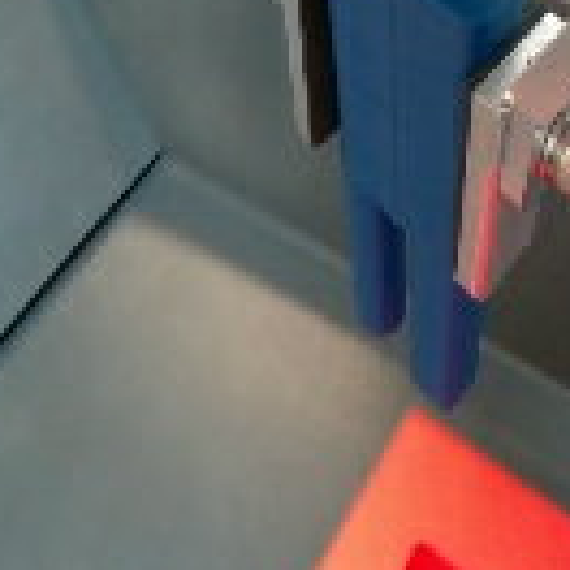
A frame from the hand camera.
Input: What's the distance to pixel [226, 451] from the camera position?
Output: The estimated depth of pixel [226, 451] from the camera is 14.1 in.
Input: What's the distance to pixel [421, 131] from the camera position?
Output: The estimated depth of pixel [421, 131] from the camera is 4.9 in.
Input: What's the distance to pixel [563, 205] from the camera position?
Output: The estimated depth of pixel [563, 205] from the camera is 11.9 in.
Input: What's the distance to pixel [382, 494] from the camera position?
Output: The estimated depth of pixel [382, 494] from the camera is 10.8 in.
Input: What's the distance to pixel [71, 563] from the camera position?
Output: The estimated depth of pixel [71, 563] from the camera is 13.5 in.
